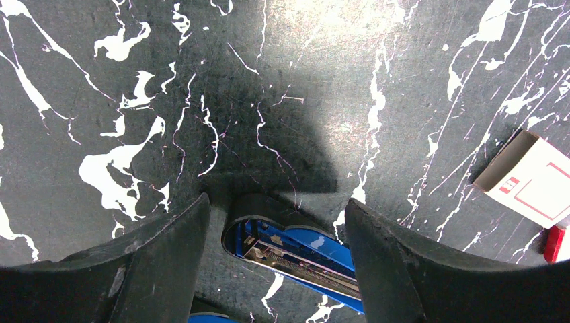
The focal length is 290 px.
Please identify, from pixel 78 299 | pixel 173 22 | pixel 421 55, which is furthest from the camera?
pixel 421 55

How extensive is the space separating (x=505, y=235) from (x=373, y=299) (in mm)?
159

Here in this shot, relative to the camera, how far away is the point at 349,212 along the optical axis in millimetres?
137

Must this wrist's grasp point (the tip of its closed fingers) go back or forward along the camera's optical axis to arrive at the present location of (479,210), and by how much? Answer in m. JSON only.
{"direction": "forward", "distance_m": 0.034}

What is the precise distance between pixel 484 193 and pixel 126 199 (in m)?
0.205

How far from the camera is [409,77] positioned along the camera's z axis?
13.4 centimetres

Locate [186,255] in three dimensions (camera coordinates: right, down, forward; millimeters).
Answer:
(-36, 35, 113)

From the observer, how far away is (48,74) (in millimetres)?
111

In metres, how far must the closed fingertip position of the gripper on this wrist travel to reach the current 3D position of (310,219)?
0.030

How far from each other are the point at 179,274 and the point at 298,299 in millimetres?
118

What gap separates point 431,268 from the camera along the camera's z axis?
0.206 ft

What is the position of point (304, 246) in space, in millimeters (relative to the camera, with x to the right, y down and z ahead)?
(12, 41, 144)

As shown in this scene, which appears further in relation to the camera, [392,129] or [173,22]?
[392,129]

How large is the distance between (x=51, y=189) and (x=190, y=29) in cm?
9.9

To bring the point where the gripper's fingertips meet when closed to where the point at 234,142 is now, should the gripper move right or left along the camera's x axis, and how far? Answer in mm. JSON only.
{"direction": "left", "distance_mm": 19}

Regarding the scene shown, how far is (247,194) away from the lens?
0.497ft

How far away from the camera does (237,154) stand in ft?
0.459

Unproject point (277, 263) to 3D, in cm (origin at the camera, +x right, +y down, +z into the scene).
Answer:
(-0.1, 4.7, 13.8)

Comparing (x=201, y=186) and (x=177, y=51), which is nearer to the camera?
(x=177, y=51)

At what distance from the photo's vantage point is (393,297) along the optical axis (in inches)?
3.30

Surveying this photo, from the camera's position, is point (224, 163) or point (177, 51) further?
point (224, 163)

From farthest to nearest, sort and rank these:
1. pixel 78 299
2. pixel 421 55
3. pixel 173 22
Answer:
pixel 421 55 → pixel 173 22 → pixel 78 299

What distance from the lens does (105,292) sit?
62 mm

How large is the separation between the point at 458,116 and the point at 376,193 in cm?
5.8

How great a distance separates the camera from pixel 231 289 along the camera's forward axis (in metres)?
0.185

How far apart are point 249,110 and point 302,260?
0.247 ft

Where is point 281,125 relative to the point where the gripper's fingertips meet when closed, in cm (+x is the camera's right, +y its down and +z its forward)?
(0.3, -3.6, -1.3)
